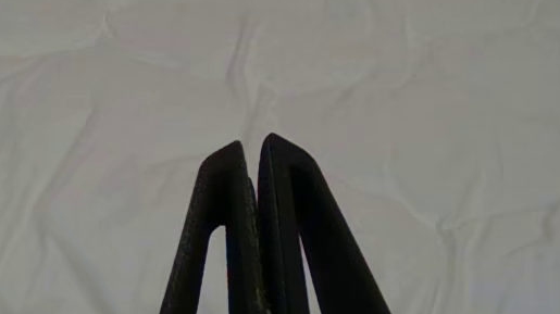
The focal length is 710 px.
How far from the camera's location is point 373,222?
50.7cm

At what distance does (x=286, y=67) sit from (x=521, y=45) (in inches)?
9.77

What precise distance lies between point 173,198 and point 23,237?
0.346 ft

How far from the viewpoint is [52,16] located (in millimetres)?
680

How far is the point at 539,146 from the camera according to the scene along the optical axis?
608 mm

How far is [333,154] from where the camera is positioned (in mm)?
558

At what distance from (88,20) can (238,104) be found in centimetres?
19.6

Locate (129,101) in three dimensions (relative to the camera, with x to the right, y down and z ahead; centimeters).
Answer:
(-12.6, -4.5, 58.1)

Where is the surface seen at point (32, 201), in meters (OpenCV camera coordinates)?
(-0.172, 0.031, 0.474)

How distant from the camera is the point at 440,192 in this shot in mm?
542

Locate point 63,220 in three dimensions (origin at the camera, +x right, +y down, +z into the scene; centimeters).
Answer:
(-14.7, 4.3, 46.6)

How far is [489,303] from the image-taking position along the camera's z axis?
1.539 ft

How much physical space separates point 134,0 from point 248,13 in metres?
0.117

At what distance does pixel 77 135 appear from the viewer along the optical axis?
1.762 feet

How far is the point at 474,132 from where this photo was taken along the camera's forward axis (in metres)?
0.613

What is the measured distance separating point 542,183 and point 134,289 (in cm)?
32.3

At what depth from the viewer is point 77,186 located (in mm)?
492

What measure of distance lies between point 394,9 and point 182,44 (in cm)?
24.1
